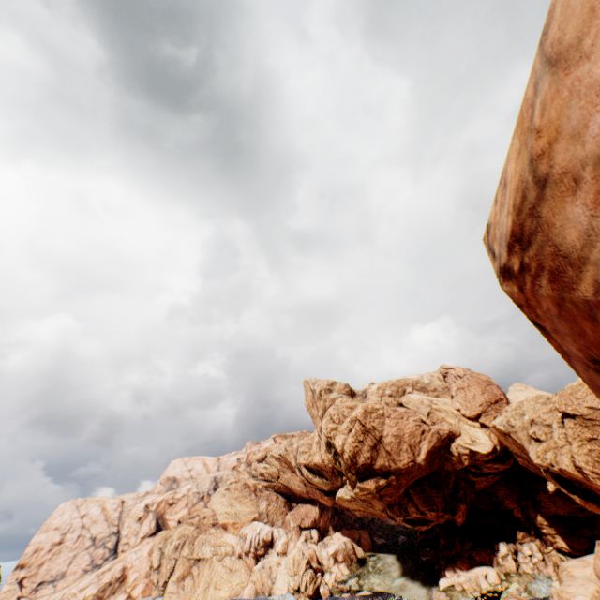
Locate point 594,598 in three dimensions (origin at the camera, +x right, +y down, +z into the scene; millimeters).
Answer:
(27258, 27604, 27734)

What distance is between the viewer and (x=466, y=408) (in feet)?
207

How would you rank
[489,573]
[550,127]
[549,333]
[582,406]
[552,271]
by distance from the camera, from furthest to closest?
[489,573] > [582,406] > [549,333] > [552,271] > [550,127]

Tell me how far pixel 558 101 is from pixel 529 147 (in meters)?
0.55

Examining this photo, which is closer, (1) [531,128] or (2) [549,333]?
(1) [531,128]

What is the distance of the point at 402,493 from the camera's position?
198 feet

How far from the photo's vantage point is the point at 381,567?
69438 millimetres

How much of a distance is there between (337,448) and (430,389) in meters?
29.6

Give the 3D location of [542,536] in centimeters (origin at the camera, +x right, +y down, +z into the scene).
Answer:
(4764, 4653, 5897)

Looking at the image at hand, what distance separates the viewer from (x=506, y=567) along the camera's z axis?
55.8m

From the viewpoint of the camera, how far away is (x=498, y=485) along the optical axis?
6588 centimetres

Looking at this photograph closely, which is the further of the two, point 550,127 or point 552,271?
point 552,271

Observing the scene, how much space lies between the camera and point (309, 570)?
65.9m

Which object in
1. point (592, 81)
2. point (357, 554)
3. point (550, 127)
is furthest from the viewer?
point (357, 554)

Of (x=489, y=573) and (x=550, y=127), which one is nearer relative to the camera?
(x=550, y=127)

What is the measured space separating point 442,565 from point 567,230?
80.9 metres

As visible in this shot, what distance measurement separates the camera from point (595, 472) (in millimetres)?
32781

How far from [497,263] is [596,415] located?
45.7 metres

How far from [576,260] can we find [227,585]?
10371cm

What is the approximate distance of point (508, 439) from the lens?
53875mm

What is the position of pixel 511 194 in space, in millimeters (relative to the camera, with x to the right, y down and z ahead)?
(2499, -1247, 3547)

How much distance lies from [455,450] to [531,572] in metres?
24.5

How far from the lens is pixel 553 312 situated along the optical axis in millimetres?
3156
